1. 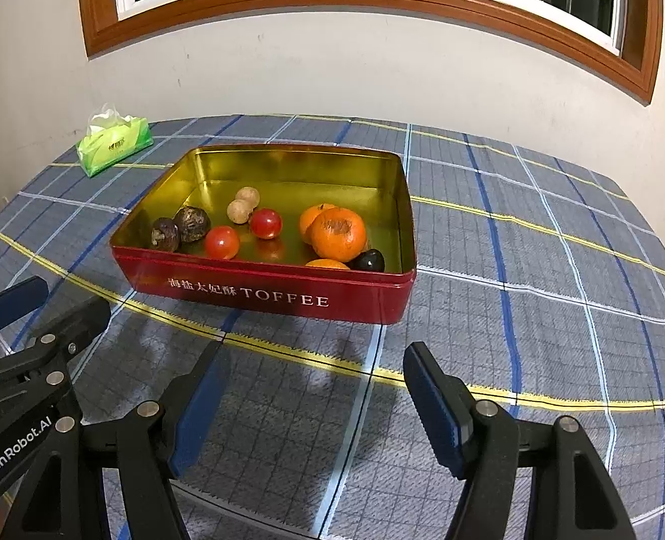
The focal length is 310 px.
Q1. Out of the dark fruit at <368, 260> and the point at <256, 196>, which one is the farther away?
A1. the point at <256, 196>

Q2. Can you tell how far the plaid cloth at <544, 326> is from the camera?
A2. 22 cm

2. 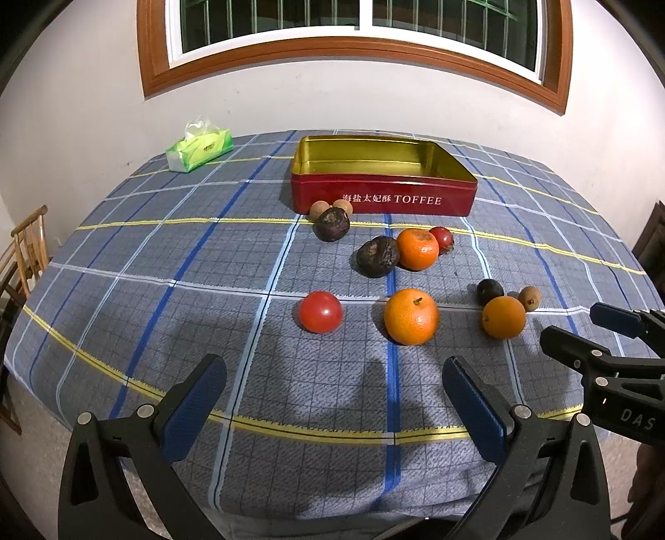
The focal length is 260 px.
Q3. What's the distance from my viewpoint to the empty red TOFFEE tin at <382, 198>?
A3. 28 cm

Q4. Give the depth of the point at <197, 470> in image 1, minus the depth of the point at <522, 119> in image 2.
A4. -43 cm

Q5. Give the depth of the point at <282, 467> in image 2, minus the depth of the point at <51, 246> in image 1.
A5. -15 cm

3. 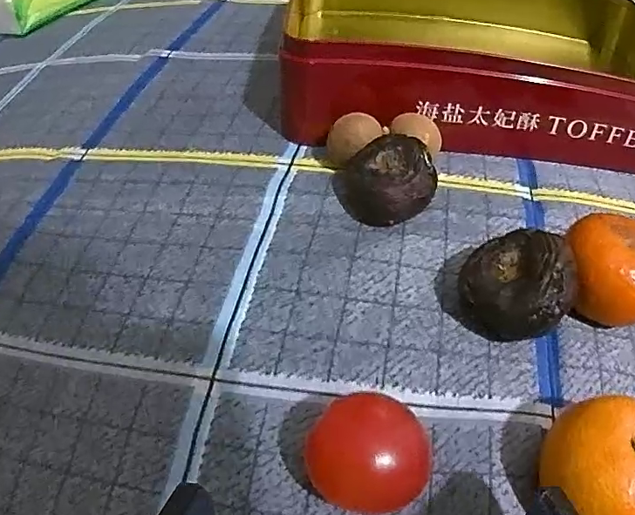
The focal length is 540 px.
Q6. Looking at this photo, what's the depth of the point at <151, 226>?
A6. 21 cm

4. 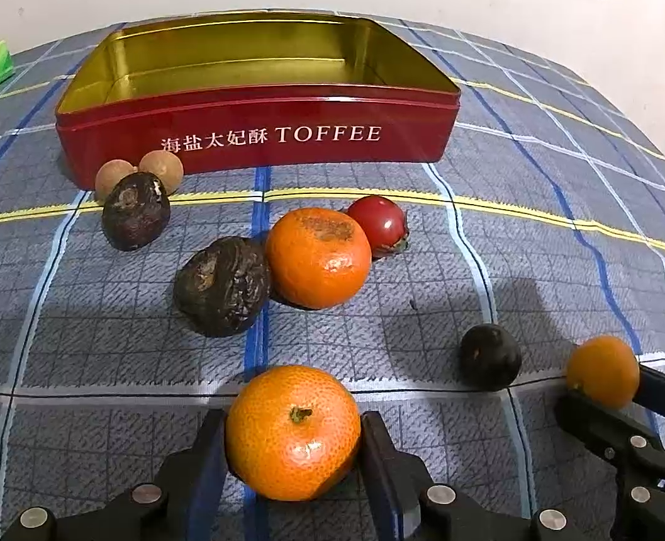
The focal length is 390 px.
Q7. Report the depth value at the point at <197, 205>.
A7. 19 cm

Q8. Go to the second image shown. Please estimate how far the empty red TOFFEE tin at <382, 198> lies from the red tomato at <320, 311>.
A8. 17 cm

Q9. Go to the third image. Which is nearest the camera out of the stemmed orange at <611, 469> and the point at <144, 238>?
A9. the stemmed orange at <611, 469>

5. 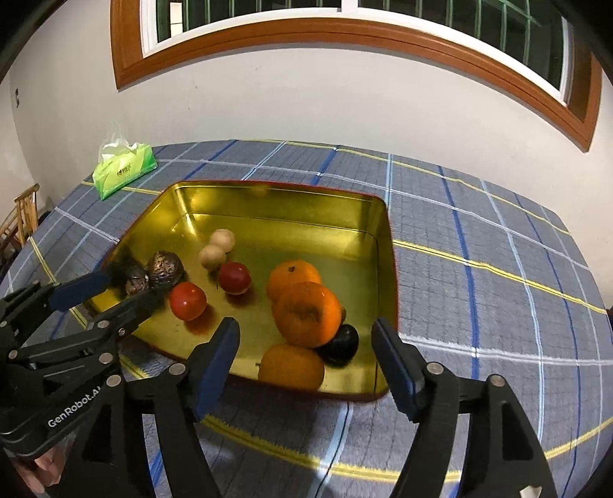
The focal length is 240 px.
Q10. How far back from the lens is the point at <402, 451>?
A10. 11 cm

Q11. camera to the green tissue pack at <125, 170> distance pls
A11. 33 cm

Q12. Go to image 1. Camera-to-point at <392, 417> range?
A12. 17 cm

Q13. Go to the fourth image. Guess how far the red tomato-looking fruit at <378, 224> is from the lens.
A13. 16 cm

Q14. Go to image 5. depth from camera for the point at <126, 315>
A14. 10 cm

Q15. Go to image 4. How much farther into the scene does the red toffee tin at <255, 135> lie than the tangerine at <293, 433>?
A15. 10 cm

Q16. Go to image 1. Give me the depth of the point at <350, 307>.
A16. 21 cm

